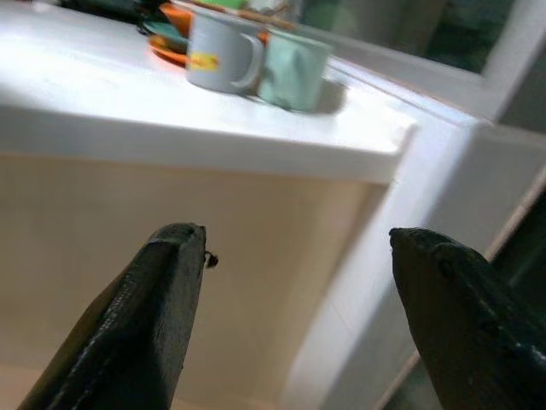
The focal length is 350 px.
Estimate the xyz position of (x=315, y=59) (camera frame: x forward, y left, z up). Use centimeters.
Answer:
(36.9, -4.5, 15.1)

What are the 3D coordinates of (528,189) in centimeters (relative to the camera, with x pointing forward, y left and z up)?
(34.6, -25.7, 1.1)

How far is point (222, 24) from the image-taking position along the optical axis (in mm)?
353

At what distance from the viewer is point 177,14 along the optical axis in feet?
1.42

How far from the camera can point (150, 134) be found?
0.24 m

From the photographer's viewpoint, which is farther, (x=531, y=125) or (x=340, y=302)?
(x=340, y=302)

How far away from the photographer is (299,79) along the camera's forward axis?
14.60 inches

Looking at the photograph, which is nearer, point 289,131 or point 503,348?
point 503,348

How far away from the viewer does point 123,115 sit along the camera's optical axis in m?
0.24

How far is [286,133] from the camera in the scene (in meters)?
0.30

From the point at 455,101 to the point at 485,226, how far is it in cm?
13.5

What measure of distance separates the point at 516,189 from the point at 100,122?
374mm

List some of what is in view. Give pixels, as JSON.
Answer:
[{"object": "white counter", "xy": [171, 111]}]

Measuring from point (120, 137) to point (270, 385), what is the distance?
44.1 centimetres

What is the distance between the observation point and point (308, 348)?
474 mm

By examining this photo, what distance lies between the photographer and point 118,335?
5.6cm

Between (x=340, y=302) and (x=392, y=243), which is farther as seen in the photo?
(x=340, y=302)

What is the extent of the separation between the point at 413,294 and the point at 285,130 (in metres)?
0.24
